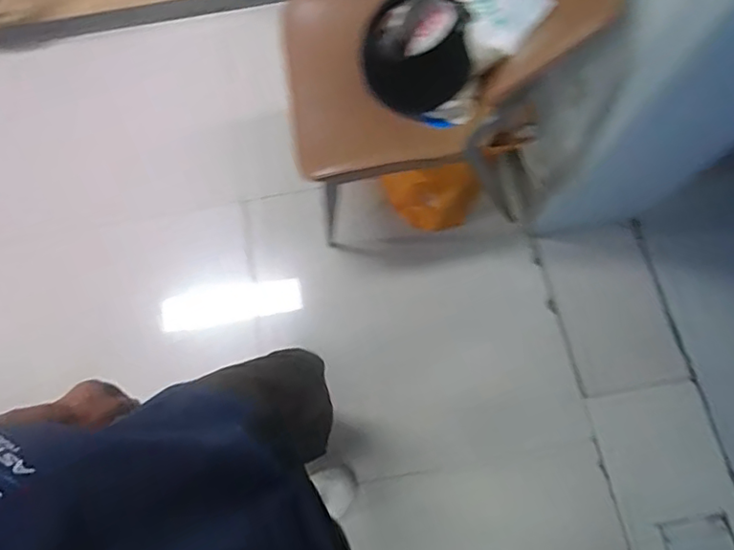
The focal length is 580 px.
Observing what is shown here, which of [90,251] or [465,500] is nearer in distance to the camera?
[465,500]

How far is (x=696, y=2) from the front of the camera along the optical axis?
2.584 feet

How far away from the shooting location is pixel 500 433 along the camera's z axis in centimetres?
143.7

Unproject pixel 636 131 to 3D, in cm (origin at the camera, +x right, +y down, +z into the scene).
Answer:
(51.3, -27.7, 109.6)

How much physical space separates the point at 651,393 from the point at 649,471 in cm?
17.2

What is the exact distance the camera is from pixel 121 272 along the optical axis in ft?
5.12

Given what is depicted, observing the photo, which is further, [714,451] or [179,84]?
[179,84]

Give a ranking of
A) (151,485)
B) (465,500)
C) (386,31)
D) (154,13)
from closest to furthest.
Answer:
1. (151,485)
2. (386,31)
3. (465,500)
4. (154,13)

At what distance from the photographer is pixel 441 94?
1.13m

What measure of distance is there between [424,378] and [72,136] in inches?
48.37

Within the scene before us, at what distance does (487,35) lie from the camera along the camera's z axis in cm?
104.8

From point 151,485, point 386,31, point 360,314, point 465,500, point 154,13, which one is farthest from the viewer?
point 154,13

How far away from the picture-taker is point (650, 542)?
137.9 cm

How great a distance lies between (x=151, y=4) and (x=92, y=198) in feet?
2.05

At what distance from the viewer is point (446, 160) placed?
117.3cm

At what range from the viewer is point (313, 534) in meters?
0.49

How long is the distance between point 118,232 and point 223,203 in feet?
0.99

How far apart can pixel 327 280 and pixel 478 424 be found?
0.51 metres

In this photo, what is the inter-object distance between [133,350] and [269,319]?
369mm

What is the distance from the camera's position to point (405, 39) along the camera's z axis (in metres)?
1.15

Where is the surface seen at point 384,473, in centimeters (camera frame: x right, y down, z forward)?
(3.5, 45.0, 140.4)

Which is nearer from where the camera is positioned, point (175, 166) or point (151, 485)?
point (151, 485)

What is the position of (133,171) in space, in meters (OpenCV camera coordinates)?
(-0.681, -0.303, 1.619)
